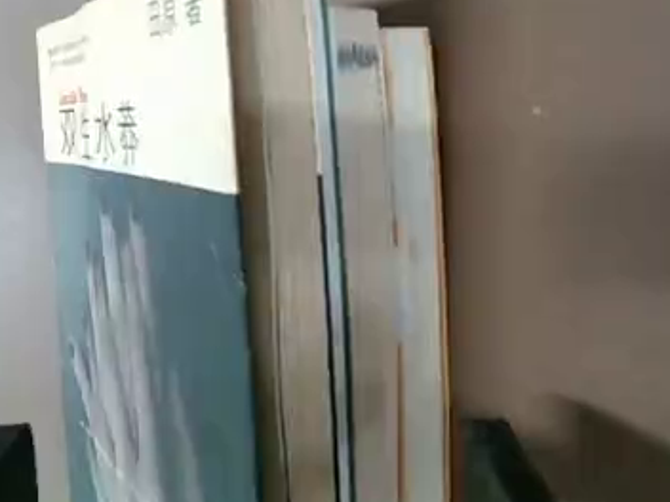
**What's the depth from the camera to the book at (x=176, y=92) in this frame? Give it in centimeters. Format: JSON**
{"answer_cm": 16.0}

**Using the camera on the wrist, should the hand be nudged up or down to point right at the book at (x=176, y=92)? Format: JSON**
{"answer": "up"}

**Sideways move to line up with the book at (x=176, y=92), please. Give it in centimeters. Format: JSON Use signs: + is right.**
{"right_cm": -1.8}

